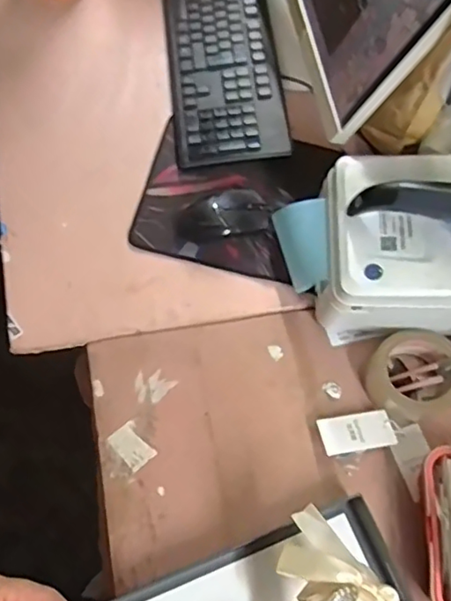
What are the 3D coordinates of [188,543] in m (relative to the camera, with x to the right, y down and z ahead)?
(-0.039, 0.256, 0.582)

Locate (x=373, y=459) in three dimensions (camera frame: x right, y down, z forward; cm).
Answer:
(16.6, 18.1, 64.5)

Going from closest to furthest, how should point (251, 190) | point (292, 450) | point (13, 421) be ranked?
1. point (292, 450)
2. point (251, 190)
3. point (13, 421)

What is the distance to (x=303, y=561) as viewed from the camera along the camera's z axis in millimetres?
475

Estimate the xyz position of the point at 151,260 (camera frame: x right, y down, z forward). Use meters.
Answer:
(-0.094, -0.049, 0.719)

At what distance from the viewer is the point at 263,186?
760mm

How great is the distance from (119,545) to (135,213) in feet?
1.31

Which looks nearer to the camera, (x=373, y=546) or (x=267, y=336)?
(x=373, y=546)

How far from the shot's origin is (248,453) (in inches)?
24.97

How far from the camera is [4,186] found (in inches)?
29.20

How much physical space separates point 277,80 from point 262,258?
26.6cm

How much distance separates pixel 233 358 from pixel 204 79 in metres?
0.40

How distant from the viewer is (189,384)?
2.154 feet

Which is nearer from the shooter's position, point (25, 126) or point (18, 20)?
point (25, 126)

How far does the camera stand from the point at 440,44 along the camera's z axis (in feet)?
1.86

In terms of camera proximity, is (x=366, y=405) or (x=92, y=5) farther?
(x=92, y=5)

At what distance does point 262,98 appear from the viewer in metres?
0.79

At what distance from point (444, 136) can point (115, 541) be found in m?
0.61

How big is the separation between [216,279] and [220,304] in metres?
0.04

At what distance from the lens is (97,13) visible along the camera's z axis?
0.86m

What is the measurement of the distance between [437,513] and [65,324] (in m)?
0.46

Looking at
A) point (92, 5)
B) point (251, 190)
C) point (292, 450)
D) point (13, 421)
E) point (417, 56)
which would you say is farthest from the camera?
point (13, 421)

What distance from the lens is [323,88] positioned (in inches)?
27.22
